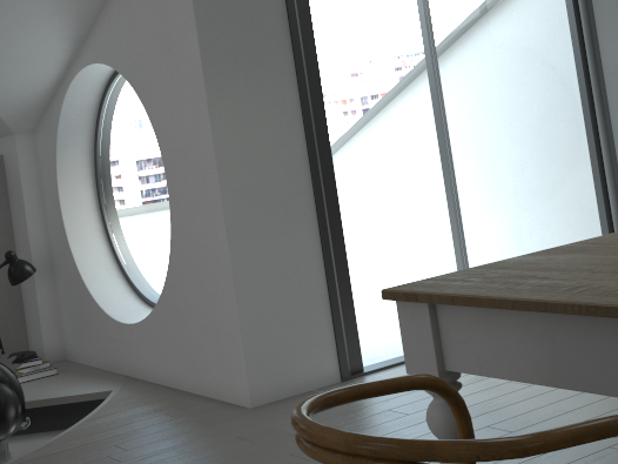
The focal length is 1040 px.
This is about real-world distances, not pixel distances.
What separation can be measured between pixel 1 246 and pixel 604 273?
511cm

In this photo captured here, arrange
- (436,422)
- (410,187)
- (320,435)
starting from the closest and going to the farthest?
(320,435)
(436,422)
(410,187)

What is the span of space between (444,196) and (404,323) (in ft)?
19.0

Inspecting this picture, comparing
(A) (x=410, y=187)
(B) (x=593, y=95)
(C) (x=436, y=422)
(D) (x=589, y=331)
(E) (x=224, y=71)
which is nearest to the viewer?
(D) (x=589, y=331)

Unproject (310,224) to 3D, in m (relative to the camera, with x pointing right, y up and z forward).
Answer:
(0.01, 0.04, 5.07)

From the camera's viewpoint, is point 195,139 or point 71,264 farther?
point 71,264

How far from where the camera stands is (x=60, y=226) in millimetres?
6433

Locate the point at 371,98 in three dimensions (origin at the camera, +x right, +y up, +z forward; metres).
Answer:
(1.25, 2.66, 20.70)

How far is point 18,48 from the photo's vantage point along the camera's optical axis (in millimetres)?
5523

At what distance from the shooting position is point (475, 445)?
5.09ft

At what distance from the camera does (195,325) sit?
517 cm

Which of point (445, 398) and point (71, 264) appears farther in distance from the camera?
point (71, 264)

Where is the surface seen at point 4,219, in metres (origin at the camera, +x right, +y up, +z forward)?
(-2.00, 0.08, 6.74)

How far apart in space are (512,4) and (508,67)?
163 cm

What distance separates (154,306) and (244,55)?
1.87m

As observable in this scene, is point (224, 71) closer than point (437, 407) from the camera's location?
No

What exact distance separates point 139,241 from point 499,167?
1022 cm

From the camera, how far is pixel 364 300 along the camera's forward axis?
7.49 metres

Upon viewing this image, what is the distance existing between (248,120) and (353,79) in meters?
16.1

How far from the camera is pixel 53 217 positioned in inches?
256

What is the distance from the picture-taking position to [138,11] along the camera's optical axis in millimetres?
5143

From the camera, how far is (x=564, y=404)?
431 cm

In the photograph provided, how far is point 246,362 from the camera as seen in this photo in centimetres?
485
